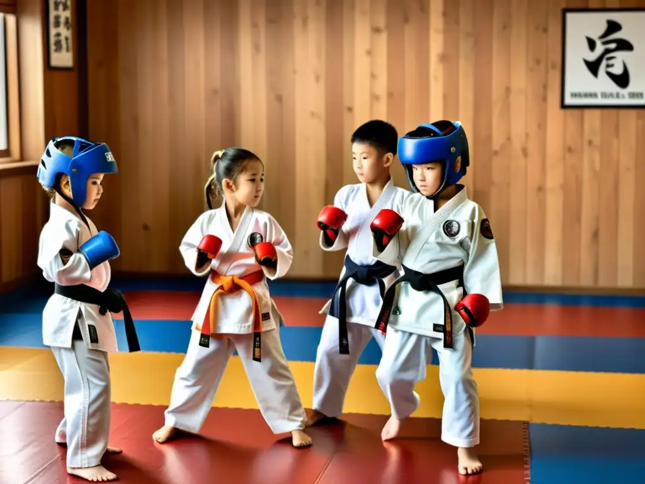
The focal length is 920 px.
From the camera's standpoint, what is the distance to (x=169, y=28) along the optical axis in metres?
7.30

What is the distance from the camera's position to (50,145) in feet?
10.8

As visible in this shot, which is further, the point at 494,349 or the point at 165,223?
the point at 165,223

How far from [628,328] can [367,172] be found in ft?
9.03

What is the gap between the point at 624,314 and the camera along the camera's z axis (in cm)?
623

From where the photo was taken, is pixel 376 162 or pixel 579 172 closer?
pixel 376 162

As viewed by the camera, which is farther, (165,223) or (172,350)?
(165,223)

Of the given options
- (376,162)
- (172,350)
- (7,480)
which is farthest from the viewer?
(172,350)

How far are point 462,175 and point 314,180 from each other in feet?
12.6

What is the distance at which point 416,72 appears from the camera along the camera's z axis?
7.04 meters

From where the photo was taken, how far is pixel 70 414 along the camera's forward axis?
327cm

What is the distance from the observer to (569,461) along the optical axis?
11.4 feet

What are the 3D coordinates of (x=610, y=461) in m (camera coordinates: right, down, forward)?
(1.09, 0.83, 3.49)

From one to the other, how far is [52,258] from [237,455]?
3.38ft

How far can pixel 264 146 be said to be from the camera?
23.9ft

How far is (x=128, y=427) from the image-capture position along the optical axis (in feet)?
12.5

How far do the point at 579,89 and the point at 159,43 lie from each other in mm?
3292

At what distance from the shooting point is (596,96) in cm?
685

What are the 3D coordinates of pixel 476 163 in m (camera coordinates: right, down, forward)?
(1.18, -0.60, 7.02)

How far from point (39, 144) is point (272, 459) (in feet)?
13.7

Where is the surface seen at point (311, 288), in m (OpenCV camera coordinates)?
(-0.09, 0.36, 7.10)

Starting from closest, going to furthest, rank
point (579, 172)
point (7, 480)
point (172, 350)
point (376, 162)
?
1. point (7, 480)
2. point (376, 162)
3. point (172, 350)
4. point (579, 172)

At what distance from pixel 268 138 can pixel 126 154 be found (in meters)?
1.17
